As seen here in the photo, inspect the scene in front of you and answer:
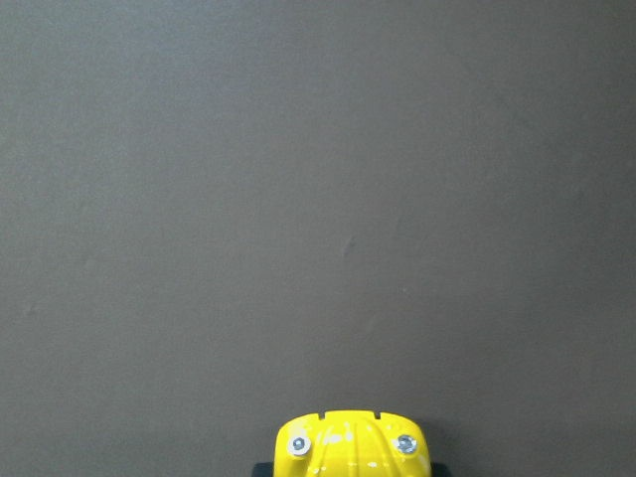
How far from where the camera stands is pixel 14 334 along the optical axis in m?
0.180

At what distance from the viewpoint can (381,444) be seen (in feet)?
0.436

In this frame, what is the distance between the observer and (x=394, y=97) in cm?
18.5

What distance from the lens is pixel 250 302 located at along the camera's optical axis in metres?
0.179

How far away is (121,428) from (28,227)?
0.287 ft

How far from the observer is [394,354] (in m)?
0.176

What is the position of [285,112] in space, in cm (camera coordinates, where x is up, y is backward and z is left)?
(5.2, -18.5, 1.3)

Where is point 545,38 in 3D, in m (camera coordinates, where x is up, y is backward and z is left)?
(0.082, -0.186, -0.091)

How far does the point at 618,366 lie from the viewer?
173 mm

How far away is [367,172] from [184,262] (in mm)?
80

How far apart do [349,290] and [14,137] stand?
0.489 feet

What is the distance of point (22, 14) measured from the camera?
0.192 metres

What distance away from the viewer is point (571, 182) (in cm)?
18.0

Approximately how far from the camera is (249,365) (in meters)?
0.177

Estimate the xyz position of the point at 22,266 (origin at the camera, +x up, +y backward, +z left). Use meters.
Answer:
(-0.010, -0.182, 0.117)

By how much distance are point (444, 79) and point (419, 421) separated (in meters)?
0.133

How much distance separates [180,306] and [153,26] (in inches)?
4.54
